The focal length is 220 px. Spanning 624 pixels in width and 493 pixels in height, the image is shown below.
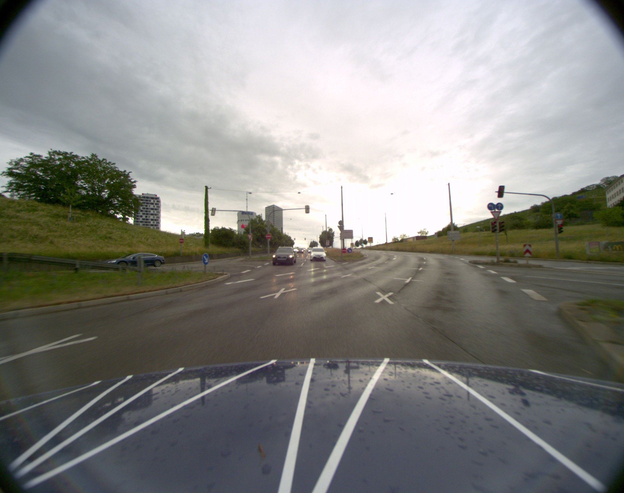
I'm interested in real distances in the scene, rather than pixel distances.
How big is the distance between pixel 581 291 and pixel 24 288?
18565 millimetres

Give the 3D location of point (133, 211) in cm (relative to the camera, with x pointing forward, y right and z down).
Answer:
(3915, -3220, -660)

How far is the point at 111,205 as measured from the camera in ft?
109

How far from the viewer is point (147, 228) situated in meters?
35.1

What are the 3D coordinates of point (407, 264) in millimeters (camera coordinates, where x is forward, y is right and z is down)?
(20365, 8801, 1463)

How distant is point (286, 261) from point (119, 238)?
2151 centimetres

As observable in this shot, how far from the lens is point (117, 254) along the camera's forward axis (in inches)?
798

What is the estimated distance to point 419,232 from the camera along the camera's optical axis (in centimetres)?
6463

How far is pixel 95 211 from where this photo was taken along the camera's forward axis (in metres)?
31.4

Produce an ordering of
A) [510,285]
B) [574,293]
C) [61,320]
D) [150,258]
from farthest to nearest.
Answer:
[150,258]
[510,285]
[574,293]
[61,320]

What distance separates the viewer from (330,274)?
14.4 meters

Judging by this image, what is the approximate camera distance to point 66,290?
23.8ft

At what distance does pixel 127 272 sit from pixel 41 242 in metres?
18.1

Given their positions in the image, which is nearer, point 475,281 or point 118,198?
point 475,281

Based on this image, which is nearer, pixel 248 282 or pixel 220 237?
pixel 248 282

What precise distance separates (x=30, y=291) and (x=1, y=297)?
37.3 inches

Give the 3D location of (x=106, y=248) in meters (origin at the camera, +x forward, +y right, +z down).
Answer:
(21.63, -20.45, -0.08)

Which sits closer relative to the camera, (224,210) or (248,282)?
(248,282)

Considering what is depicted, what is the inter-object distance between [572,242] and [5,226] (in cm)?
6619

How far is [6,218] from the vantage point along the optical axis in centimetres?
2073

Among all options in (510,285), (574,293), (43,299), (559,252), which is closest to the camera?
(43,299)

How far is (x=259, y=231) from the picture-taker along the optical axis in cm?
6298

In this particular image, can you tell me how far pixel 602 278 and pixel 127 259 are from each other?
30031 millimetres
